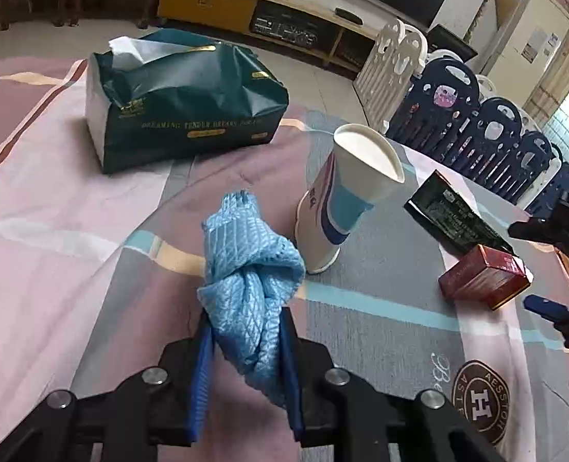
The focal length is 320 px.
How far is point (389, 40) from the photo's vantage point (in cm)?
154.6

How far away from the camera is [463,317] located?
25.2cm

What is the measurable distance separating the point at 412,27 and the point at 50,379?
6.665 feet

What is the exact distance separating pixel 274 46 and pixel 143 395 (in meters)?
2.304

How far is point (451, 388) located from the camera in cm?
19.9

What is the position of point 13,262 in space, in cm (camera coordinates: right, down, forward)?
(-15.8, 1.8, 13.5)

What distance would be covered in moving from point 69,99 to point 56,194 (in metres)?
0.134

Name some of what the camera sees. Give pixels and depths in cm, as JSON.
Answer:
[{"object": "soft blue cloth", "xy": [247, 279], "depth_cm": 11.2}, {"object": "green tissue pack", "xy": [184, 109], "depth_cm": 20.2}, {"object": "paper cup", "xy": [339, 206], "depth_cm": 19.0}]

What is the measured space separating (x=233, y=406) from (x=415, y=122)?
155.4 cm

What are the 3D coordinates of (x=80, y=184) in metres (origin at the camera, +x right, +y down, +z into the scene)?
(-0.142, -0.034, 0.188)

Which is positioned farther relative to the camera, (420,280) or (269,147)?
(269,147)

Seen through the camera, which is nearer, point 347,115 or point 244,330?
point 244,330

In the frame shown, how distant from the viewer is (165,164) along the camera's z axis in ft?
0.750

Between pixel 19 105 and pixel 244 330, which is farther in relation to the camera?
pixel 19 105

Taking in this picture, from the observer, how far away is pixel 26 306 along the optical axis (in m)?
0.126

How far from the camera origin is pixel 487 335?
0.821ft

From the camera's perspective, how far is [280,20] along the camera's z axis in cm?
173.3

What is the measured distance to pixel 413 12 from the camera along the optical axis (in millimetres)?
1921
